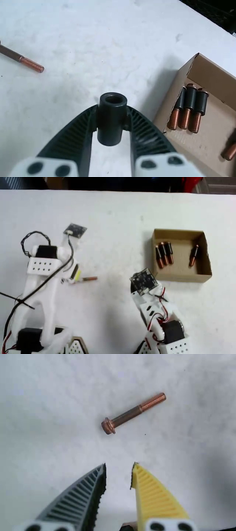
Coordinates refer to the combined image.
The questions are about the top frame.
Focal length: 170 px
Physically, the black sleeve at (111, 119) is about 0.04 metres in length.
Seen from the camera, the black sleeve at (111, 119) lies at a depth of 0.12 metres.
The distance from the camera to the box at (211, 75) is 0.26 metres.
